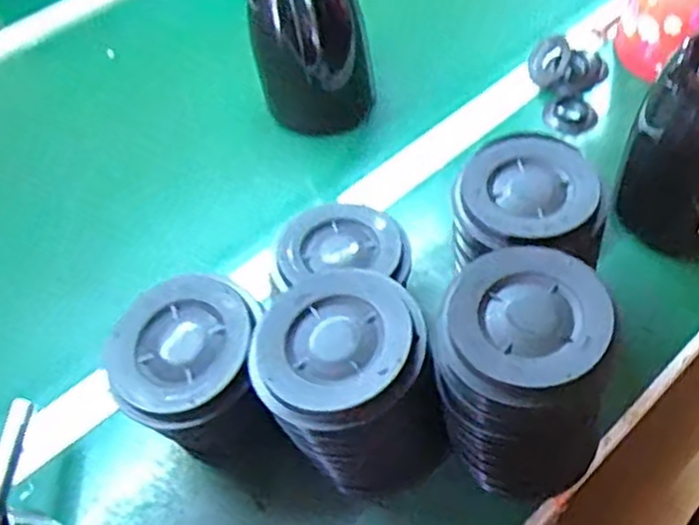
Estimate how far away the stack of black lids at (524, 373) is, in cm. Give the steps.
Opposite edges: (524, 246), (524, 500)
True size ~ 19.4 cm
Size in pixels = 500 - 246 = 254 px
Focal length ~ 730 px
Depth = focal length * true size / size in pixels = 730 * 19.4 / 254 = 55.8 cm
